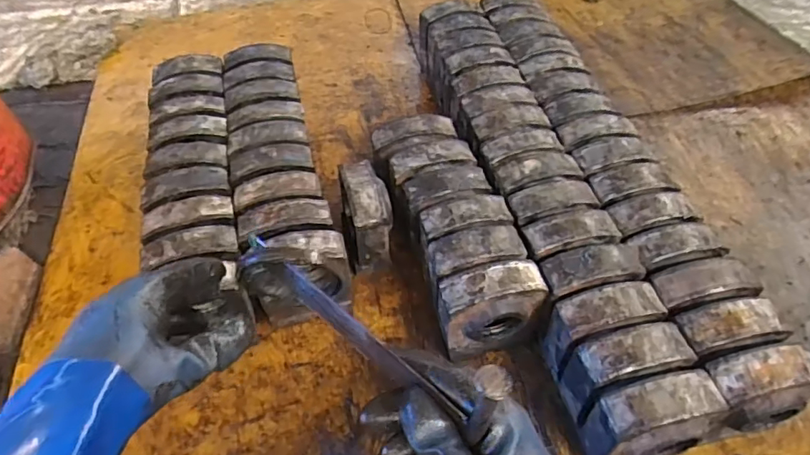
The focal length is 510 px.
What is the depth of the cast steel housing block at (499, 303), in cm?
86.8
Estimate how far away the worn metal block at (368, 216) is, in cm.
102.5
